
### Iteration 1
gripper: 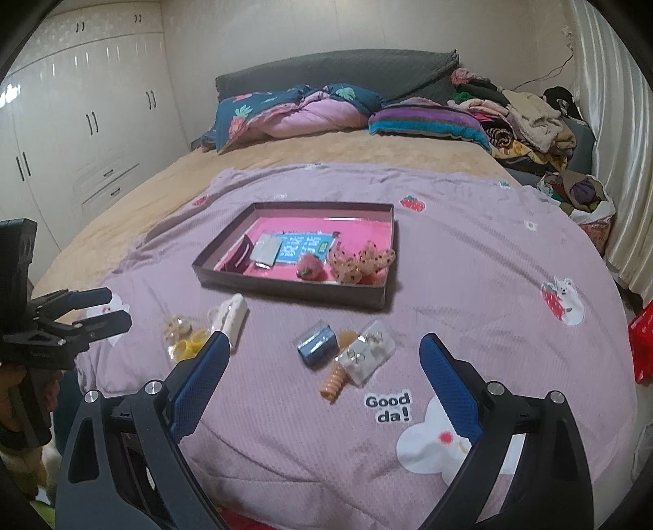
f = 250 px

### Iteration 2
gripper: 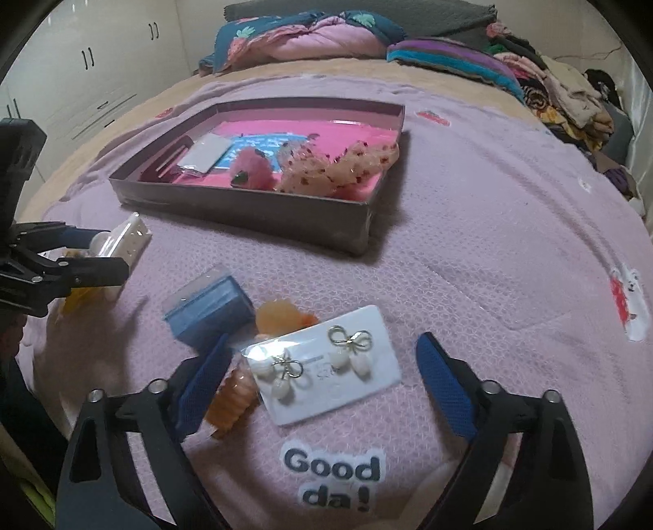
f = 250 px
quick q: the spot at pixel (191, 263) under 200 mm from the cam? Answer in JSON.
{"value": true}
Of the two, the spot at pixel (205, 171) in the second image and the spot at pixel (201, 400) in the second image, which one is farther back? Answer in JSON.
{"value": "spot at pixel (205, 171) in the second image"}
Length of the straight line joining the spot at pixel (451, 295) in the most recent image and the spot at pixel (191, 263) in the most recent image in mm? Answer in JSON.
{"value_mm": 170}
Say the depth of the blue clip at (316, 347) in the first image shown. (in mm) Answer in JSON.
{"value_mm": 253}
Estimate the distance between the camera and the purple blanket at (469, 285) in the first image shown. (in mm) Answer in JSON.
{"value_mm": 310}
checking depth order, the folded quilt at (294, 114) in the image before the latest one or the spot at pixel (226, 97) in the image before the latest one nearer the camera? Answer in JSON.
{"value": "folded quilt at (294, 114) in the image before the latest one"}
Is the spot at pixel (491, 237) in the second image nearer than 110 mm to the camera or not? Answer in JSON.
{"value": false}
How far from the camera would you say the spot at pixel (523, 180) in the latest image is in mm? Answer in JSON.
{"value_mm": 198}
